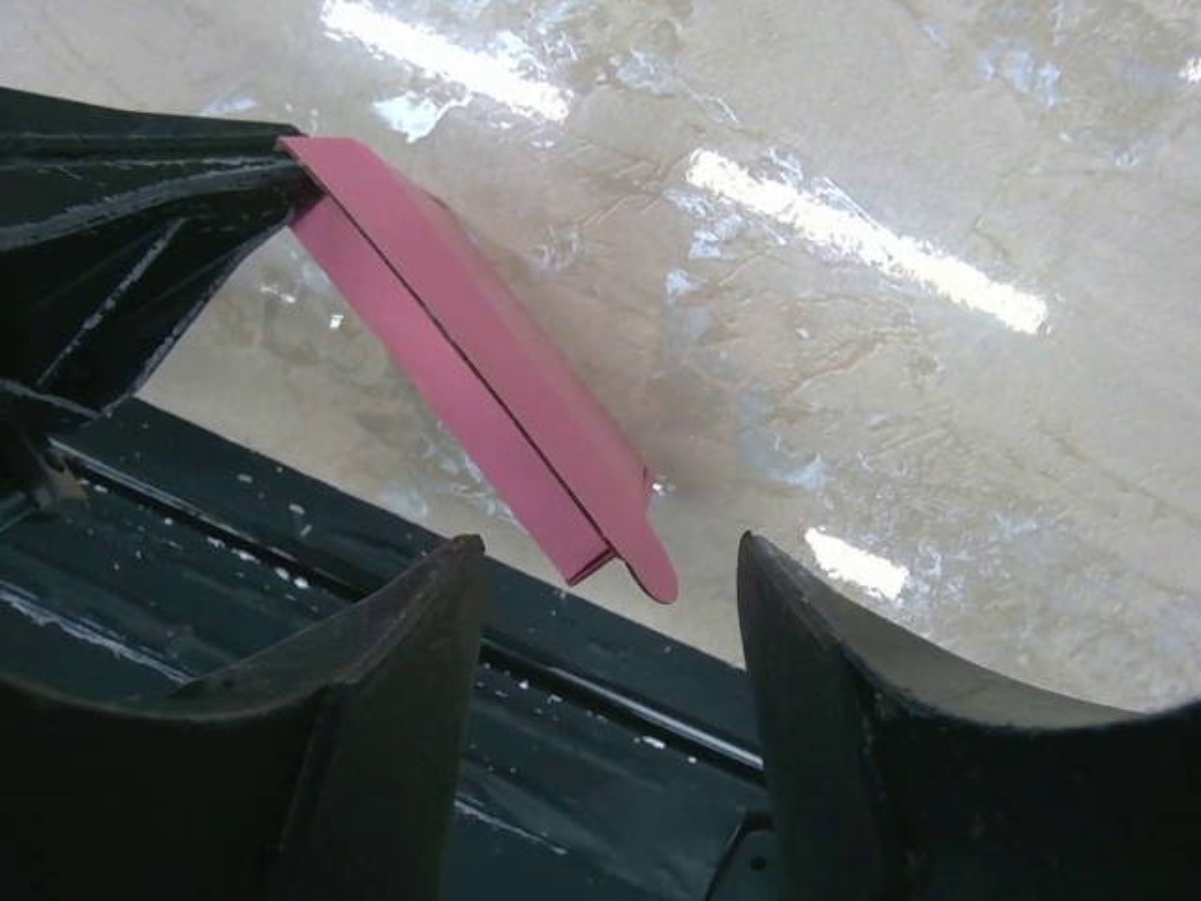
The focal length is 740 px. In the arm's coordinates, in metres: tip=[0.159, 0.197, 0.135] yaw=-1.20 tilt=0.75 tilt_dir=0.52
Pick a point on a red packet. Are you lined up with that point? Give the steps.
Red packet: pixel (385, 243)
Where the gripper would land, going straight down: (634, 506)
Error right in the picture ≈ -0.060 m
Error up in the picture ≈ 0.067 m
Picture right, in the arm's axes = (cos(yaw), sin(yaw)) = (cos(-1.20), sin(-1.20)) = (0.362, -0.932)
Picture up, in the arm's axes = (-sin(yaw), cos(yaw)) = (0.932, 0.362)
Move = error right · picture right + error up · picture up = -0.060 · (0.362, -0.932) + 0.067 · (0.932, 0.362) = (0.041, 0.080) m
Target = tip + move = (0.159, 0.197) + (0.041, 0.080) = (0.200, 0.277) m
Distance to move = √(0.041² + 0.080²) = 0.090 m
Lined up (within 0.02 m)? 0.090 ≥ 0.02, so no
